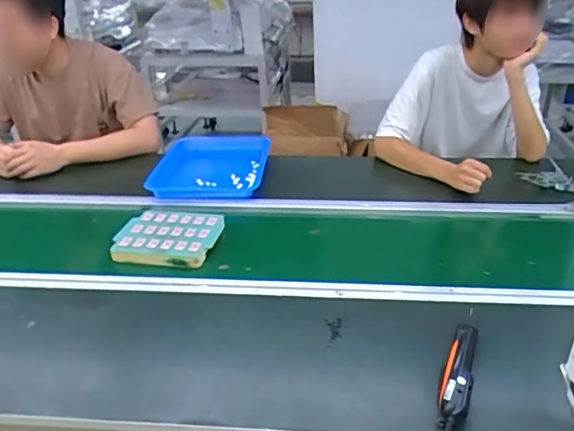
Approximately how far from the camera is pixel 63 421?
775 mm

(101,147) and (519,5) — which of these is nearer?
(519,5)

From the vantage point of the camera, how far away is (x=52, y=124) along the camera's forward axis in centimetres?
169.7

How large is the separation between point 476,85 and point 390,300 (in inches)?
32.94

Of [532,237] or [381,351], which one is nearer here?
[381,351]

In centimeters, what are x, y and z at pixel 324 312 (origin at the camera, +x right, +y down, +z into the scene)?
(7.0, 18.1, 95.1)

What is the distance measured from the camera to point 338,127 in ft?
8.571

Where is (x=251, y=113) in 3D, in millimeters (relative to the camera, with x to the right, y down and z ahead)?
(-189, -552, 2783)

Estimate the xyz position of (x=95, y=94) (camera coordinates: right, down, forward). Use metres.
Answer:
(-0.603, -0.380, 1.651)

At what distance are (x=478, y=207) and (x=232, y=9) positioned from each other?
79.78 inches

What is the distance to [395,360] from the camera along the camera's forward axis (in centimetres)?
83.7

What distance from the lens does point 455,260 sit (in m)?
1.620

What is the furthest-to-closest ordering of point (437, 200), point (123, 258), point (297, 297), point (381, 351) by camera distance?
point (437, 200), point (123, 258), point (297, 297), point (381, 351)

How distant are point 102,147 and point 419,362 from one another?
1.231 meters

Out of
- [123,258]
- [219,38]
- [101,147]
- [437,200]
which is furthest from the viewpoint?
[219,38]

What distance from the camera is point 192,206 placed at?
1.338 meters

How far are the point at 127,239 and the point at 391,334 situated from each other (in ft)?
2.023

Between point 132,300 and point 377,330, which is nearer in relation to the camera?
point 377,330

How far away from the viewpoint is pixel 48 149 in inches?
61.00

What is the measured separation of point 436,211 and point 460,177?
12.8cm

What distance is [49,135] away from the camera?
168.5cm

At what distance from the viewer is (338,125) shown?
2621mm

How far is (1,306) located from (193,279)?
363 millimetres
